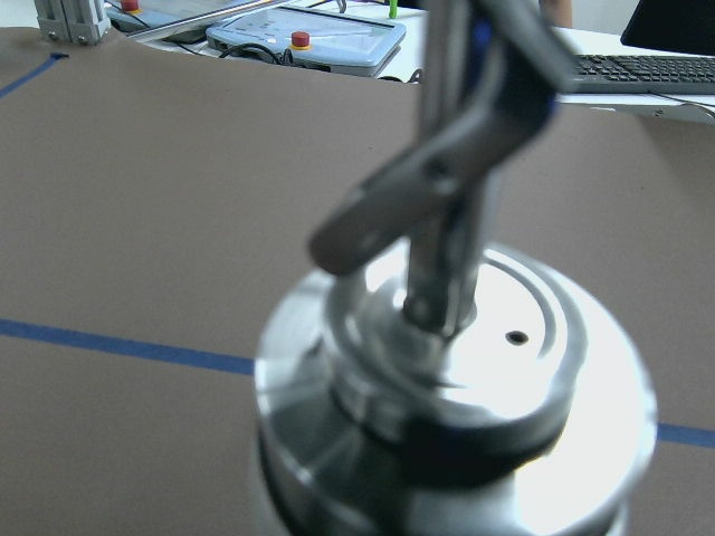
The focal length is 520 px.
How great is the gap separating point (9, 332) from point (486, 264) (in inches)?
10.02

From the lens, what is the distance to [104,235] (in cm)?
33.4

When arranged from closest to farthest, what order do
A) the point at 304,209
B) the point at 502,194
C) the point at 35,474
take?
the point at 35,474 < the point at 304,209 < the point at 502,194

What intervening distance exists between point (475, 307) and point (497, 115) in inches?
2.18

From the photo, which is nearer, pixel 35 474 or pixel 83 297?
pixel 35 474

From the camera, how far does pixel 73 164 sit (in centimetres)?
39.1

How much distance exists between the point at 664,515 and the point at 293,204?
28.2 cm

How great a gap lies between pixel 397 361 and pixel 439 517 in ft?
0.12

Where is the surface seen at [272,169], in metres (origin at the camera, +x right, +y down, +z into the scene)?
(-0.069, -0.077, 0.410)

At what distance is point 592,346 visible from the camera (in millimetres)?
141

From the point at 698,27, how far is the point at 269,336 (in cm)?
67.2

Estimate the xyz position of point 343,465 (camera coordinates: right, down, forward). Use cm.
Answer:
(-0.4, 4.8, 12.4)

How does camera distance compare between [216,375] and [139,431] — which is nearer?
[139,431]

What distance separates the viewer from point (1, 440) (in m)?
0.23

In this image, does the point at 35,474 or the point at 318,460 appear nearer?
the point at 318,460

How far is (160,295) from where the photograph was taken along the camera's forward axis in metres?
0.30

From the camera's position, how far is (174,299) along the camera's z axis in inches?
11.69

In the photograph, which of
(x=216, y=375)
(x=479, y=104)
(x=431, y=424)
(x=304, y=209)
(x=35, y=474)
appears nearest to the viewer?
(x=479, y=104)

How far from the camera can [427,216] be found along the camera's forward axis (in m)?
0.10

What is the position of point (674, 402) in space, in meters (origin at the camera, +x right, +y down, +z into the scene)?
(0.167, 0.072, 0.274)

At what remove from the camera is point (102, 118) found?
1.467 feet

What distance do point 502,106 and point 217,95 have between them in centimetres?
46.0

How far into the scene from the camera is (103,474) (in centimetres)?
21.9
